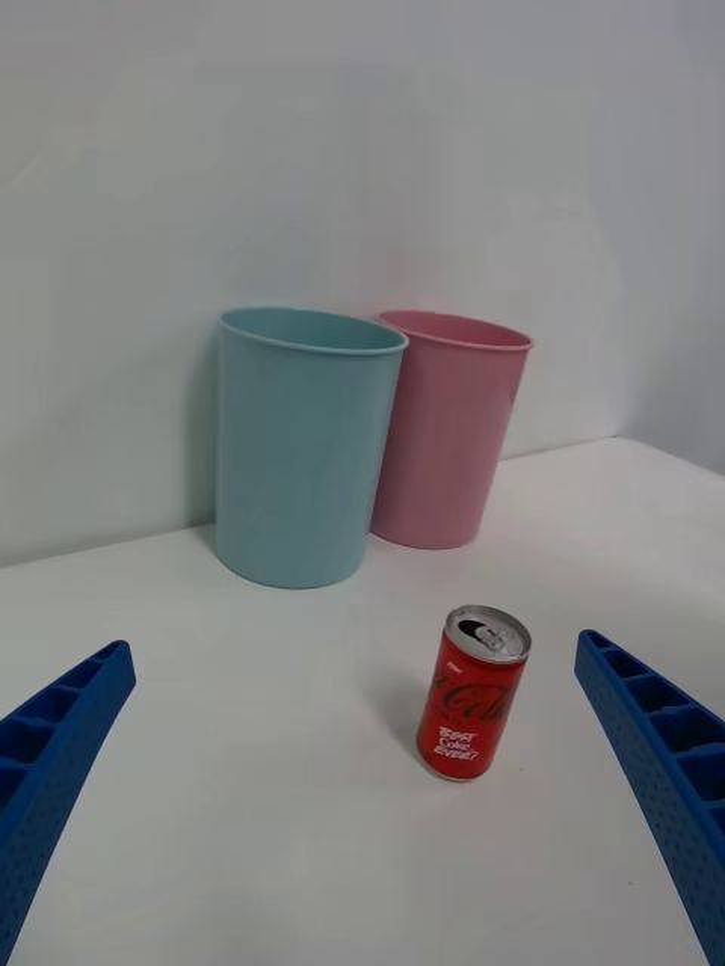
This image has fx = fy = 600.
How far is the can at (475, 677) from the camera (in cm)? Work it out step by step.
True span ≈ 11.4 cm
Edge pixels: (446, 779), (495, 608)
Span in the image = √((495 - 446)² + (779 - 608)²) = 178 px
Depth = focal length · true span / span in the image = 600 · 11.4 / 178 = 38.4 cm
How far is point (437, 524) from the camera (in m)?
0.62
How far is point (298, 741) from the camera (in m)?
0.39
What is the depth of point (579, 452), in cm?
97.1
